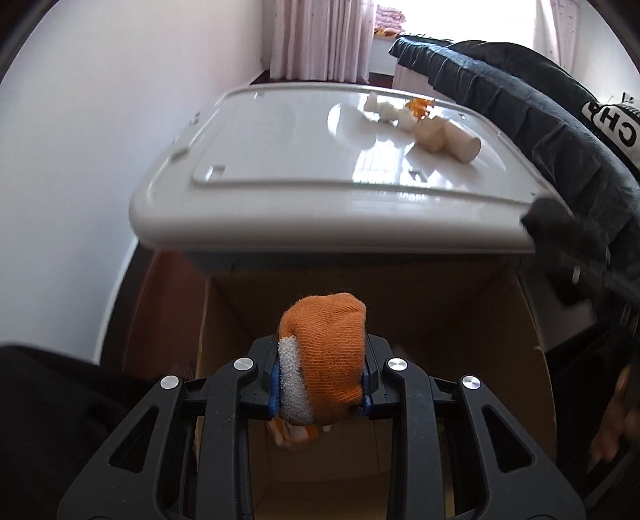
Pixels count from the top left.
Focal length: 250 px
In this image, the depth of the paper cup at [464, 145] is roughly 266 mm.
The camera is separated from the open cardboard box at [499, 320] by 261 mm.
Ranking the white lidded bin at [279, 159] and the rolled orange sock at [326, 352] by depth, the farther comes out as the white lidded bin.
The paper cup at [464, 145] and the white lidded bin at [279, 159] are 242 mm apart.
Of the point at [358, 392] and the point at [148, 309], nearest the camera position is the point at [358, 392].
